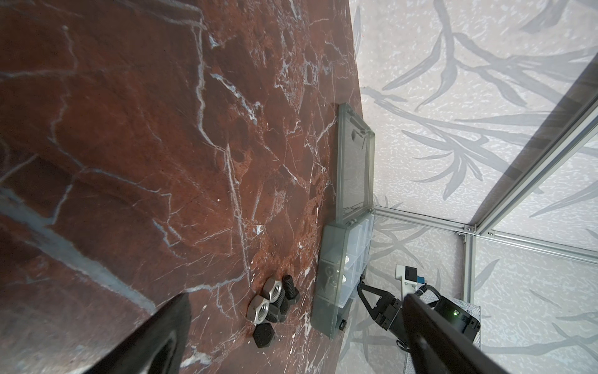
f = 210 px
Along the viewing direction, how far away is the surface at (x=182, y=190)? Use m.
0.141 m
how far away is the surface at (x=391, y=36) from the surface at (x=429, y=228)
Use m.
0.758 m
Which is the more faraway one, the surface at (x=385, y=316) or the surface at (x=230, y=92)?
The surface at (x=385, y=316)
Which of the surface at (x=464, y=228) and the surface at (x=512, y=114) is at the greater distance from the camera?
The surface at (x=464, y=228)
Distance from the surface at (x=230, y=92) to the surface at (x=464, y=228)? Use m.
0.986 m
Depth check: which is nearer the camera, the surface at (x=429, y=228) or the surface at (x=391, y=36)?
The surface at (x=391, y=36)
